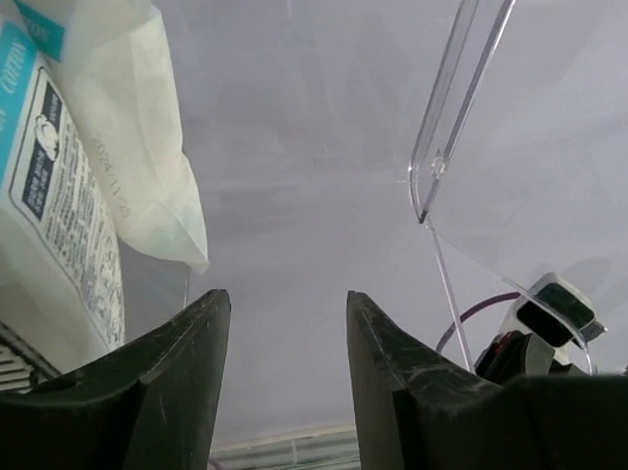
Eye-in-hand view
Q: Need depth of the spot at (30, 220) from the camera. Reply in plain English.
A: The spot at (30, 220) sits 0.104 m from the camera.
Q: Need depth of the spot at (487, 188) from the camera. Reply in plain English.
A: The spot at (487, 188) sits 0.611 m from the camera.
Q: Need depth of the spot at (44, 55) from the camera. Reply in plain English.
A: The spot at (44, 55) sits 0.127 m from the camera.
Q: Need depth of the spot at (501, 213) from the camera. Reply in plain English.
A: The spot at (501, 213) sits 0.637 m from the camera.
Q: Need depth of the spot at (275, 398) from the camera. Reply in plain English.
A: The spot at (275, 398) sits 0.787 m from the camera.
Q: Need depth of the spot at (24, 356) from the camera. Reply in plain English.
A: The spot at (24, 356) sits 0.096 m from the camera.
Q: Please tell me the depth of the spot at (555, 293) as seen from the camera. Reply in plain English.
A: The estimated depth of the spot at (555, 293) from the camera is 0.348 m.
